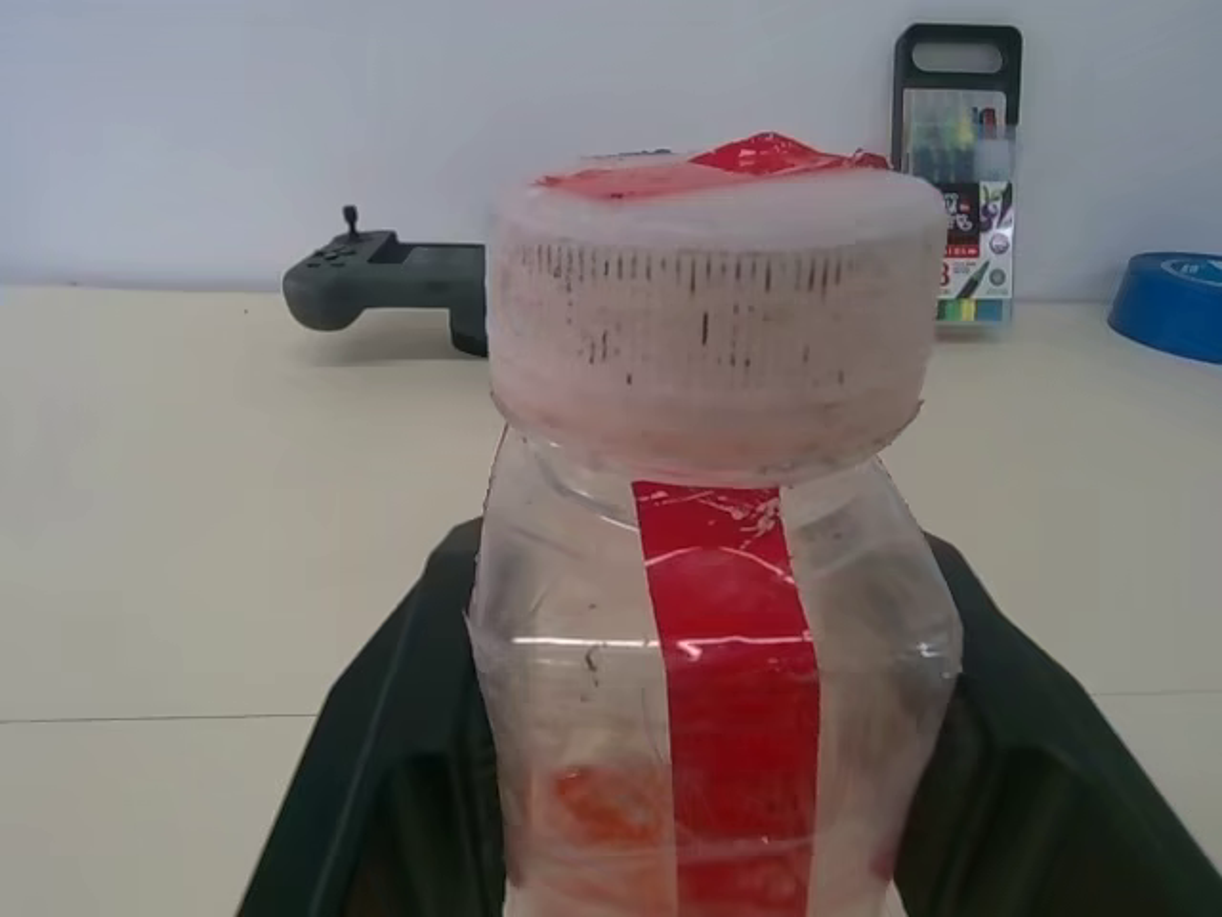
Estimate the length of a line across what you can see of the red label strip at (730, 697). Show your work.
Actual size ~ 1.1 cm
Edges: (670, 704), (818, 688)
Apparent size = sqrt((818 - 670)**2 + (704 - 688)**2) = 149 px
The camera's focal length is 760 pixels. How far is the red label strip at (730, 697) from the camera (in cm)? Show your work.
Depth = focal length * actual size / apparent size = 760 * 1.1 / 149 = 5.6 cm
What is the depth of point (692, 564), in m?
0.061
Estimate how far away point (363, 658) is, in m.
0.067
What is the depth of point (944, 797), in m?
0.064
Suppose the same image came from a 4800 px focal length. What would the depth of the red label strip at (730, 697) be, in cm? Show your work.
Depth = focal length * actual size / apparent size = 4800 * 1.1 / 149 = 35.4 cm
